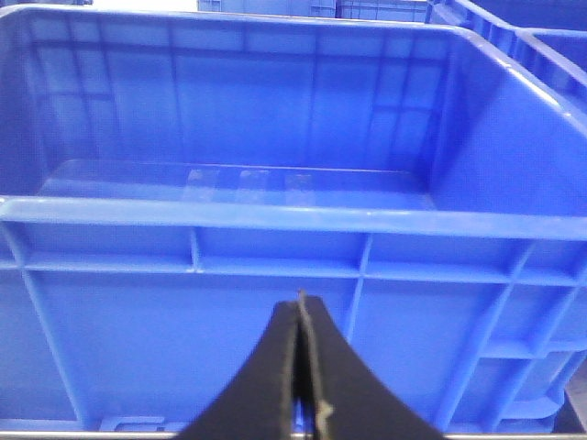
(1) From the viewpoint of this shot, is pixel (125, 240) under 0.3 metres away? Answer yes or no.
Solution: yes
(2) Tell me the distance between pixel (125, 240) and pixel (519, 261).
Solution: My estimate is 161 millimetres.
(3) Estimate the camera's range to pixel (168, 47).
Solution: That's 435 millimetres.
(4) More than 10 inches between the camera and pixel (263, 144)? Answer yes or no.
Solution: yes
